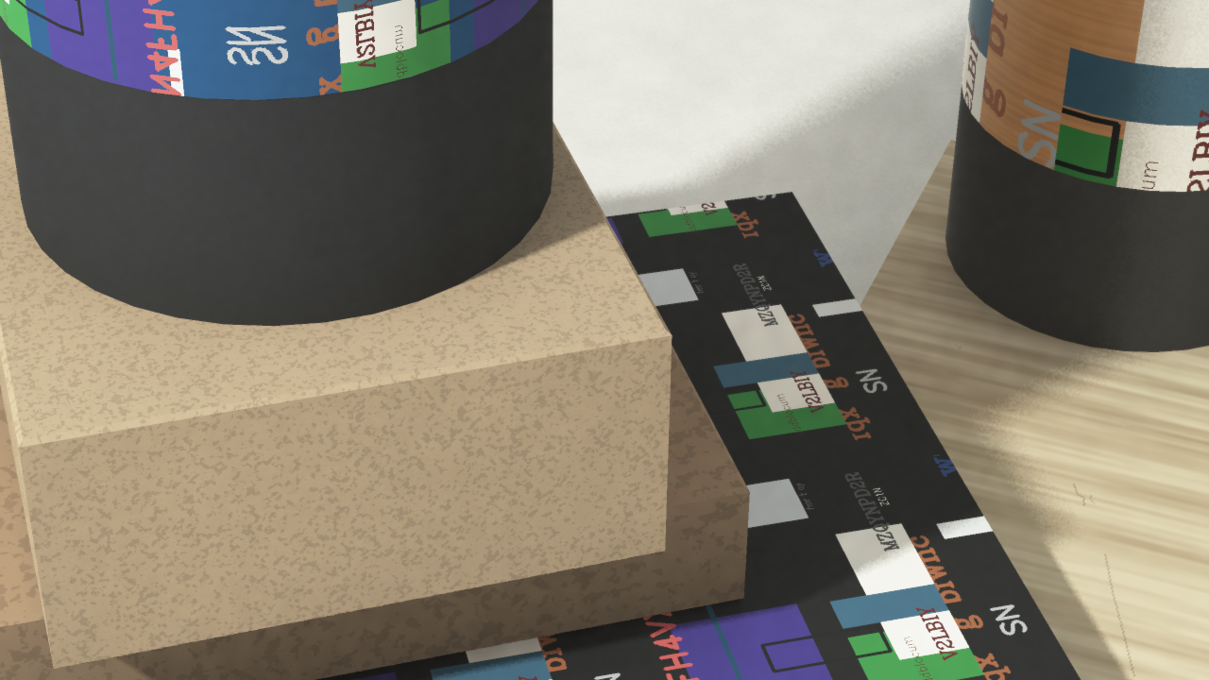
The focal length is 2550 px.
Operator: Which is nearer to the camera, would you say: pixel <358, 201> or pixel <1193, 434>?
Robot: pixel <358, 201>
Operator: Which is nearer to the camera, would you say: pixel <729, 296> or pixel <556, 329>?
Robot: pixel <556, 329>
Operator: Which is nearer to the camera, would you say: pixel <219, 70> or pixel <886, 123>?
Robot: pixel <219, 70>
